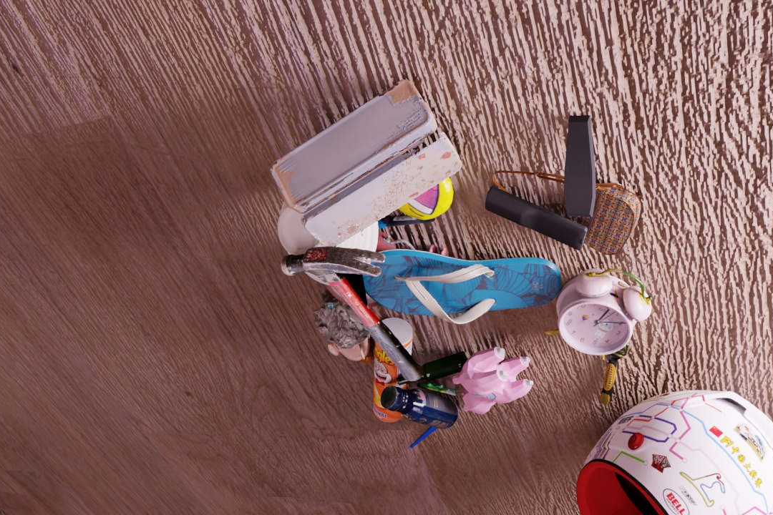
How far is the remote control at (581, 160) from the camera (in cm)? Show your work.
Opposite edges: (580, 115), (580, 217)
Real size parallel to the image plane ≈ 12.6 cm
Size in pixels = 217 − 115 = 102 px
Focal length ≈ 660 px
Depth = focal length × real size / size in pixels = 660 × 12.6 / 102 = 81.5 cm
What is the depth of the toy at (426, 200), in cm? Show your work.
Opposite edges: (401, 213), (452, 182)
Real size parallel to the image plane ≈ 8.3 cm
Size in pixels = √((452 − 401)² + (213 − 182)²) = 60 px
Depth = focal length × real size / size in pixels = 660 × 8.3 / 60 = 91.3 cm
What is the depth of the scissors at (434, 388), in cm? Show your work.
Opposite edges: (418, 384), (456, 392)
Real size parallel to the image plane ≈ 6.7 cm
Size in pixels = √((456 − 418)² + (392 − 384)²) = 39 px
Depth = focal length × real size / size in pixels = 660 × 6.7 / 39 = 113.4 cm
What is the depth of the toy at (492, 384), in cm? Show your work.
Opposite edges: (462, 391), (530, 361)
Real size parallel to the image plane ≈ 12.1 cm
Size in pixels = √((530 − 462)² + (391 − 361)²) = 74 px
Depth = focal length × real size / size in pixels = 660 × 12.1 / 74 = 107.9 cm
